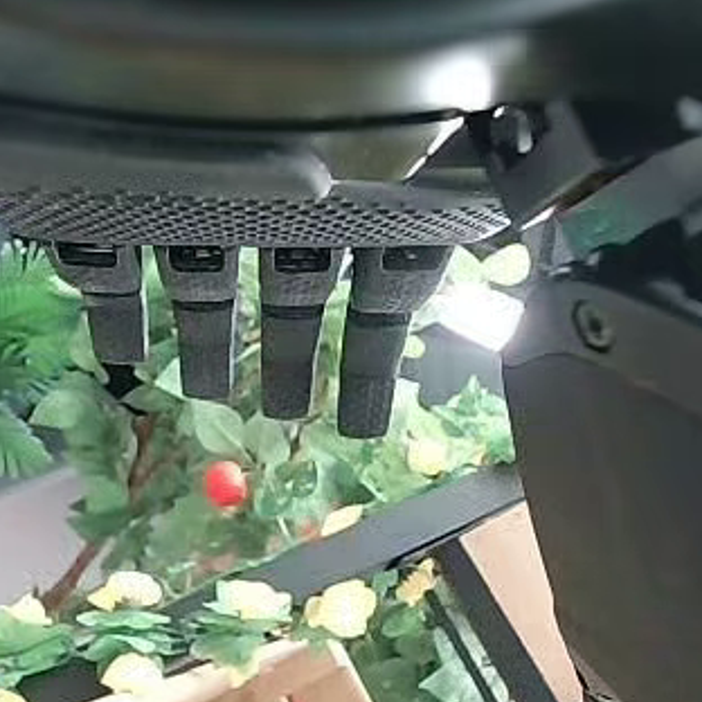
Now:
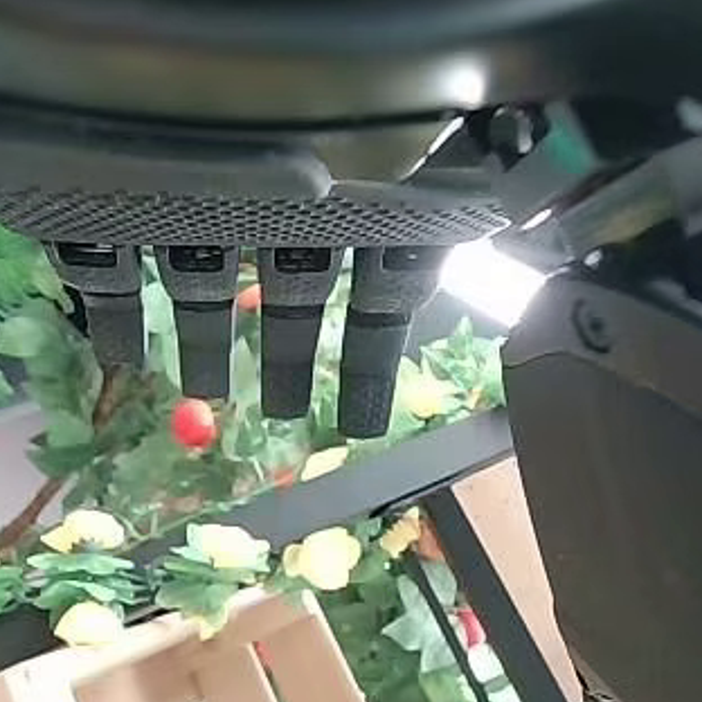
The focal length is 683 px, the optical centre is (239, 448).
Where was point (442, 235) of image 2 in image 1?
on the gripper
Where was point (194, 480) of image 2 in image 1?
[225, 540]
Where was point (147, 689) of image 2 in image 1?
out of view
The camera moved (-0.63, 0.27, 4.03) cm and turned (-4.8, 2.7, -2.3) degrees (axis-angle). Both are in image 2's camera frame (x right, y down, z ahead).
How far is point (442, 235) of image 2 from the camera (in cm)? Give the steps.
In image 1: it moves with the camera, so can't triangulate
Estimated depth ≈ 7.6 cm
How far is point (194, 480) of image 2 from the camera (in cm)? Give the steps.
In image 1: (225, 540)
Lens distortion: small
With the camera's turn undone = (225, 540) rotated by (4.8, -2.7, 2.3) degrees = (190, 481)
Disparity in x = 190 - 194 = -4 px, too small to triangulate
Estimated depth ≈ 108.9 cm
